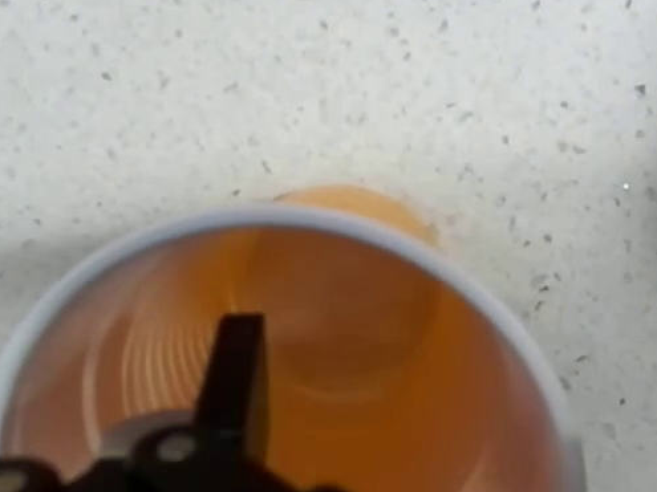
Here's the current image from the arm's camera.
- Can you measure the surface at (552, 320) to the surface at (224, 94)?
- Roughly 105 mm
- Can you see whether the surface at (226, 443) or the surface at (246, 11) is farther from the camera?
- The surface at (246, 11)
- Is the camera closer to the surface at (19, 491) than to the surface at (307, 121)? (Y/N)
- Y
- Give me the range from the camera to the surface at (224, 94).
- Roughly 252 mm
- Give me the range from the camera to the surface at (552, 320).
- Roughly 260 mm
